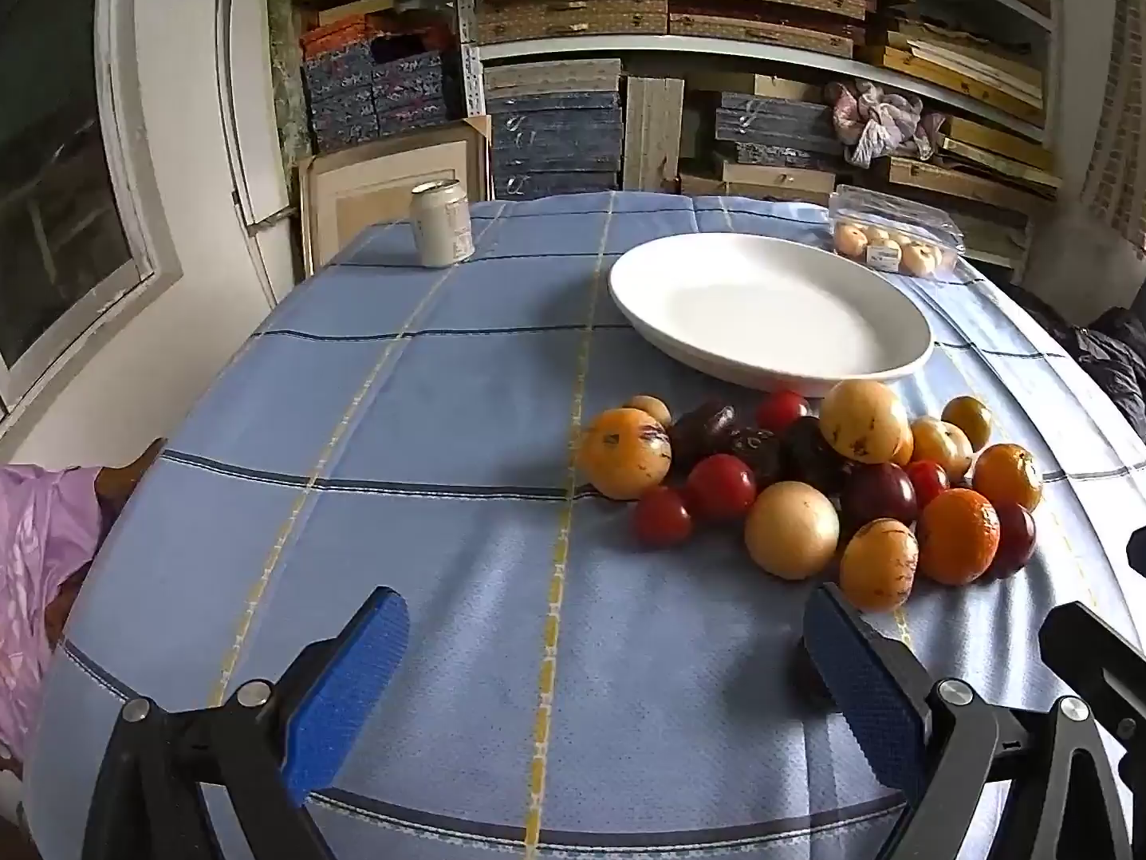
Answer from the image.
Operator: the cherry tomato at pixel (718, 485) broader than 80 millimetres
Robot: no
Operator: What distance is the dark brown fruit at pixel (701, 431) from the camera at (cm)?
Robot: 24.0 centimetres
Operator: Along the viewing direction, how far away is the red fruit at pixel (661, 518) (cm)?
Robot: 21.5 centimetres
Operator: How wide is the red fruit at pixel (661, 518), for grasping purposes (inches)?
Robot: 1.0 inches
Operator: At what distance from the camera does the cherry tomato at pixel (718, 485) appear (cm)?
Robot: 21.3 centimetres
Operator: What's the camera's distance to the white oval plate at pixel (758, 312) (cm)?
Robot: 37.9 centimetres
